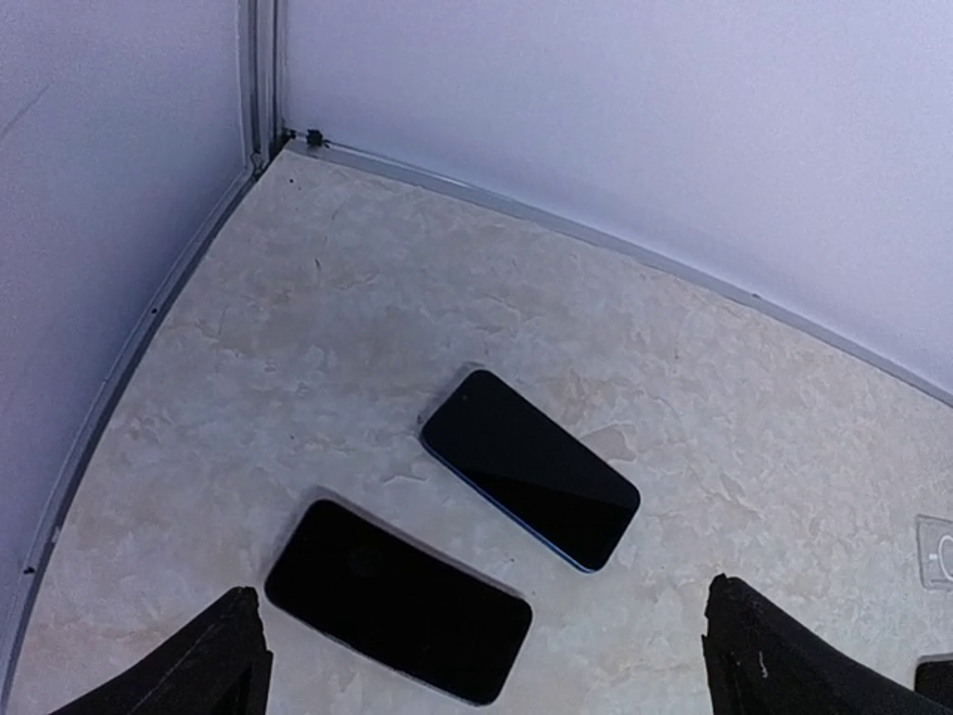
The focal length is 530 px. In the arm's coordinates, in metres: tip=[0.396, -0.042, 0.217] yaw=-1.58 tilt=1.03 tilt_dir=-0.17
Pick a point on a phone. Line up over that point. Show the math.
Phone: at (422, 617)
Where the gripper would land: (391, 639)
Error right in the image ≈ 0.017 m
Error up in the image ≈ 0.013 m
Image right, in the arm's axes = (cos(yaw), sin(yaw)) = (cos(-1.58), sin(-1.58)) = (-0.009, -1.000)
Image up, in the arm's axes = (-sin(yaw), cos(yaw)) = (1.000, -0.009)
Move = error right × image right + error up × image up = 0.017 × (-0.009, -1.000) + 0.013 × (1.000, -0.009) = (0.013, -0.017) m
New position = tip + move = (0.396, -0.042) + (0.013, -0.017) = (0.409, -0.059) m
Length of the move = √(0.013² + (-0.017)²) = 0.021 m
Lined up before moving (within 0.02 m)? 0.021 ≥ 0.02, so no
